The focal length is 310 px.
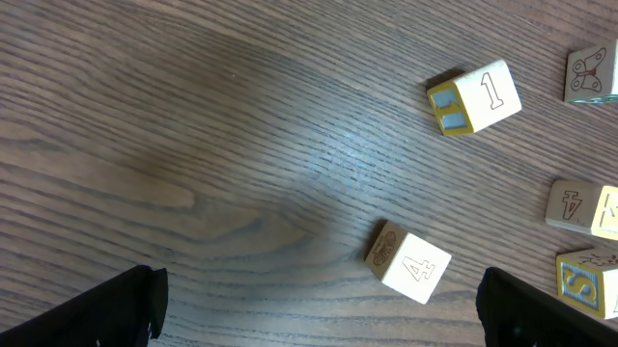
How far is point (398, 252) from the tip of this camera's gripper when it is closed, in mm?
81

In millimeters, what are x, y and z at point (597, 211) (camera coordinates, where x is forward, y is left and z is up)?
(176, -163, -21)

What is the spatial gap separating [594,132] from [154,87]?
27.7 centimetres

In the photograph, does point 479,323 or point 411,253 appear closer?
point 411,253

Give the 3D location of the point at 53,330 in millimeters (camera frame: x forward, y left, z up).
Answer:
(63, 52, -32)

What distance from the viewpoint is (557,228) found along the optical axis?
20.9 cm

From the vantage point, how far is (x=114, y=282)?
82mm

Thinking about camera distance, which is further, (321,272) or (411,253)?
(321,272)

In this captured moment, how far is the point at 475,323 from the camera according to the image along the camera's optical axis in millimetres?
205

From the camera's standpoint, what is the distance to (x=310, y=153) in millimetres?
182

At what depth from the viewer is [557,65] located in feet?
0.66

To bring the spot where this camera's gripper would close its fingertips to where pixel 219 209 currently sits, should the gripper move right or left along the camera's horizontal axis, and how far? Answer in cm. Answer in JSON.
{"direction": "left", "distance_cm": 5.0}

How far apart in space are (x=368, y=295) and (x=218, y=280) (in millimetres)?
90

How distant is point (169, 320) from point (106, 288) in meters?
0.12

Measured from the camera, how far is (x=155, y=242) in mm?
173

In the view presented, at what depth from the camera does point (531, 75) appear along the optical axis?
198 mm

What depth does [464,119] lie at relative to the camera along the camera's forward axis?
0.17m

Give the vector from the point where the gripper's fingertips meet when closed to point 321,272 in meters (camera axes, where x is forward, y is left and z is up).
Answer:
(0.092, -0.008, -0.025)

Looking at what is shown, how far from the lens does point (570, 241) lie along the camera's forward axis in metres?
0.21

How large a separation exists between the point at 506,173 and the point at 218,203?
0.591 ft

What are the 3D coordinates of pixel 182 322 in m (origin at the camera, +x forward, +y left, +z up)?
(0.178, 0.073, -0.085)

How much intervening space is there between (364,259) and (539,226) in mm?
122

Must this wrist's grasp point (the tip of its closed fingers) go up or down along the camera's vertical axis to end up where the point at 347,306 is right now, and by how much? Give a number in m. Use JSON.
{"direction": "down", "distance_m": 0.048}

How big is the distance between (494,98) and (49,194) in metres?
0.24
